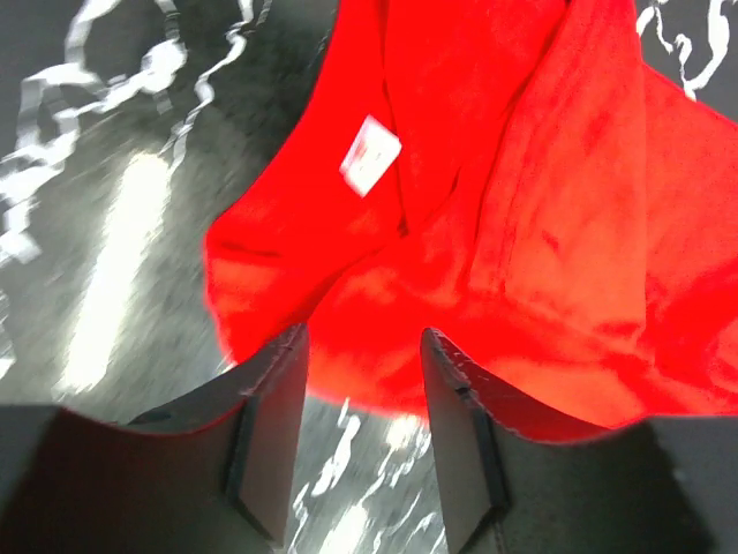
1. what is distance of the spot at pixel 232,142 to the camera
~0.19 m
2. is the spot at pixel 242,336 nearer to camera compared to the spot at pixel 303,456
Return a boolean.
true
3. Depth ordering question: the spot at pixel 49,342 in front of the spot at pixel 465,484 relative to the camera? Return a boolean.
false
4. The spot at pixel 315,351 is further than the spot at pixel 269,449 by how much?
~0.13 m
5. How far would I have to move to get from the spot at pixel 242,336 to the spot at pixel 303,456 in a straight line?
~0.09 m
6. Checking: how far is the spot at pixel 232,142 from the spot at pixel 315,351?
~0.10 m
